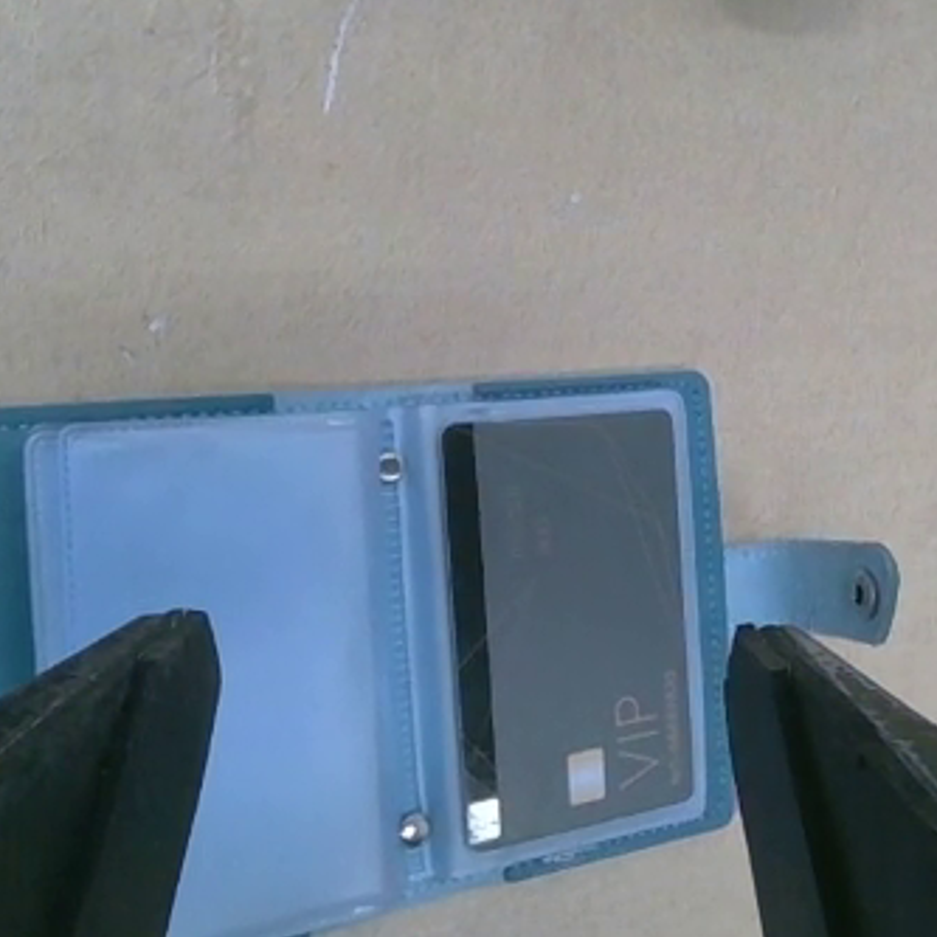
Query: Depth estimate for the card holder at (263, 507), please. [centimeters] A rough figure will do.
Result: 22 centimeters
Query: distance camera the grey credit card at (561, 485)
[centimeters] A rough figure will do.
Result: 25 centimeters
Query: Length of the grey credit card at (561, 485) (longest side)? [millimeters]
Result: 85 millimeters
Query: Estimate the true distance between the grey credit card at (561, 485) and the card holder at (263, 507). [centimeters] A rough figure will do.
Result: 6 centimeters
